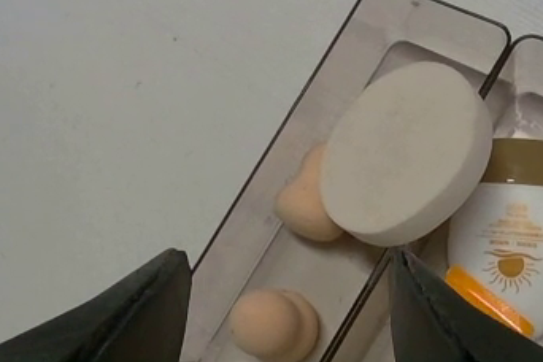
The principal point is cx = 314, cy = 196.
[request] Give the round cream compact's location relative to the fingertip point as (x, y, z) in cm; axes follow the camera with x forward, y right, z down.
[reply] (11.9, 4.6, -3.5)
